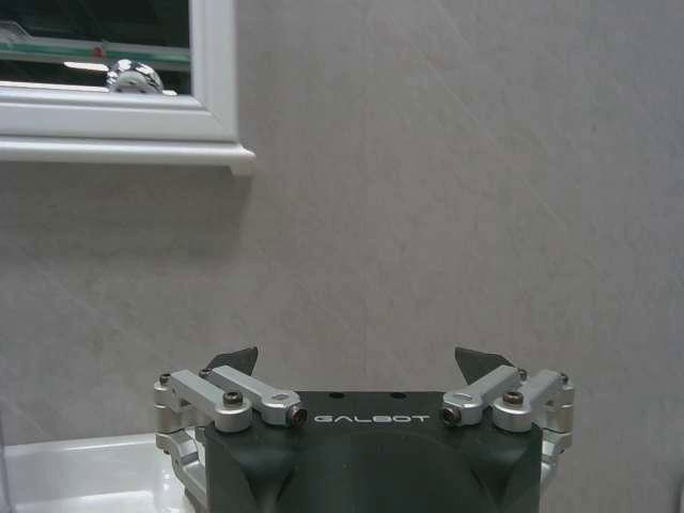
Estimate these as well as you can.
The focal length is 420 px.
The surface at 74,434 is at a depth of 21.8 in.
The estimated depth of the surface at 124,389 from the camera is 22.0 in.
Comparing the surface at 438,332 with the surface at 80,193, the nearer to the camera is the surface at 80,193.
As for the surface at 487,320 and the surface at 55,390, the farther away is the surface at 487,320.
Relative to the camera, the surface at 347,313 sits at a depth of 23.7 in.
